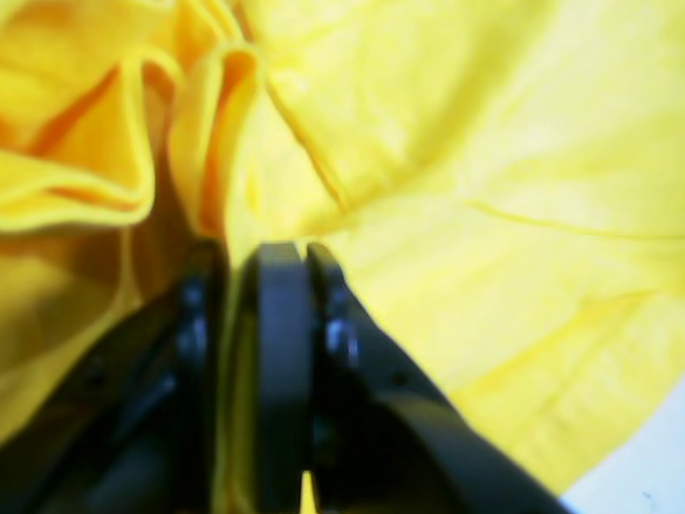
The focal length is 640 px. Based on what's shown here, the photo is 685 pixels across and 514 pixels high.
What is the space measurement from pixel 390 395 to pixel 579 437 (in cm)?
12.7

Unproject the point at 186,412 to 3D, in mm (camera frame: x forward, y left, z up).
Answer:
(88, 22, -22)

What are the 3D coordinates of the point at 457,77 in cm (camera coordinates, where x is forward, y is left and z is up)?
(20.4, -3.4, 5.4)

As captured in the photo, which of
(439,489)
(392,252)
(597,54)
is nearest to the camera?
(439,489)

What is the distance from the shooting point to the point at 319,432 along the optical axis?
93mm

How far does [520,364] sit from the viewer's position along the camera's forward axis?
0.582 feet

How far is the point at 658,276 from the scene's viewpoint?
0.20 meters

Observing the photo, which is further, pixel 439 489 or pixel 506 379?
pixel 506 379

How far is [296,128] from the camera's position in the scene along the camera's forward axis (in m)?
0.18

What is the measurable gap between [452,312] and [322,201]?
0.04m

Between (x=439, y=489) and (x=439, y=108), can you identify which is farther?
(x=439, y=108)

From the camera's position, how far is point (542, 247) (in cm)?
18.3

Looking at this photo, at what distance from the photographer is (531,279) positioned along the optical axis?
0.18 m

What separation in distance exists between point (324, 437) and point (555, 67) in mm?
166

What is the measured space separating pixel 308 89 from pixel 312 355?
0.11 metres

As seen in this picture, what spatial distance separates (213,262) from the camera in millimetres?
106

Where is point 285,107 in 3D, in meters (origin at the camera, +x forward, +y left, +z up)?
(0.179, 0.017, 0.042)

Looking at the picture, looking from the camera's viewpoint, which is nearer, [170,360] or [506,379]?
[170,360]

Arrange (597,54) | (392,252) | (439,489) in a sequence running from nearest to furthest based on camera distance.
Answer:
(439,489), (392,252), (597,54)

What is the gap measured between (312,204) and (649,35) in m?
0.14

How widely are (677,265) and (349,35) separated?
11.8 centimetres

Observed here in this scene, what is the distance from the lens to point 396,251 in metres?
0.16

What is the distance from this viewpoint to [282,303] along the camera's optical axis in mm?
94
